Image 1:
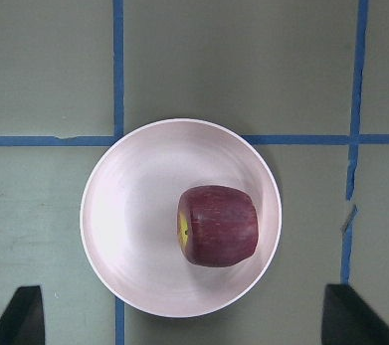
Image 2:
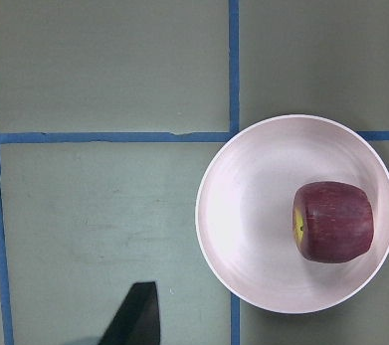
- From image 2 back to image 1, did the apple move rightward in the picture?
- no
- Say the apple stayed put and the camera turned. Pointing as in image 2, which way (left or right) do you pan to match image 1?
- right
